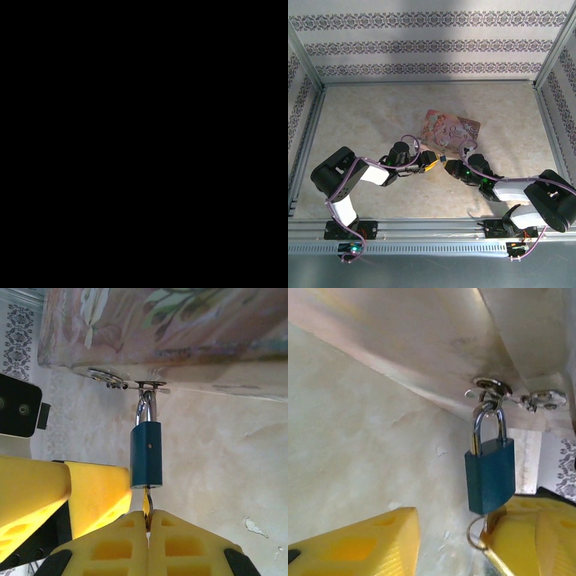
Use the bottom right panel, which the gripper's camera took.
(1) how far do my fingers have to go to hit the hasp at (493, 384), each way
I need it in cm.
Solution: Right by 0.6cm, up by 3.7cm, forward by 3.2cm
